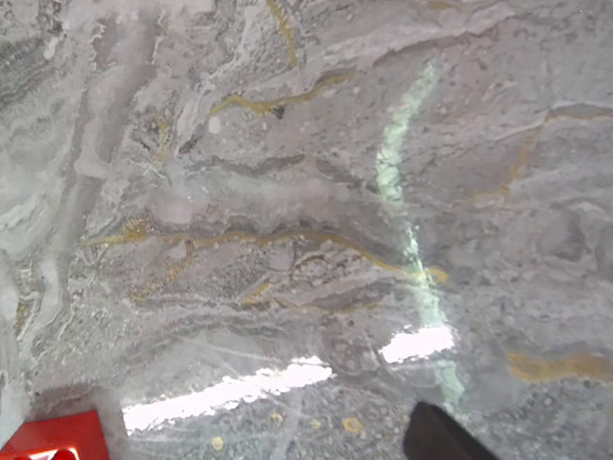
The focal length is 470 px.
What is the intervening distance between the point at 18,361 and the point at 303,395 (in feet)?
0.341

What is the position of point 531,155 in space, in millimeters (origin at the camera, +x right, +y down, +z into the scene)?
(62, -22, 160)

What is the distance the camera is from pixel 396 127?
6.11 inches

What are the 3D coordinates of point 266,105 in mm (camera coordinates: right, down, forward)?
(-13, -37, 151)

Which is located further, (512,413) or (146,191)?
(512,413)

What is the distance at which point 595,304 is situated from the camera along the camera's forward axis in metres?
0.169

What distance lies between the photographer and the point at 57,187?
5.95 inches

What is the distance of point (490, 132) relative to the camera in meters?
0.157

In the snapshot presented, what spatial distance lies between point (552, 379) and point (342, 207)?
7.6 cm

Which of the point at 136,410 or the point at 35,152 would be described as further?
the point at 136,410

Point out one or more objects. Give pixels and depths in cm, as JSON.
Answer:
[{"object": "marble-patterned tabletop", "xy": [301, 116], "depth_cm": 15.2}]

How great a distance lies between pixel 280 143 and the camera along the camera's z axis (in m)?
0.154

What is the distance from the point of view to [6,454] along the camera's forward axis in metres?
0.149

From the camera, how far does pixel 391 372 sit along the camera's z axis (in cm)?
17.0

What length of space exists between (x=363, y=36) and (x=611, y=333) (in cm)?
10.8

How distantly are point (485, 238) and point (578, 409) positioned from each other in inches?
2.13

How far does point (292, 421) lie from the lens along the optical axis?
0.172 metres
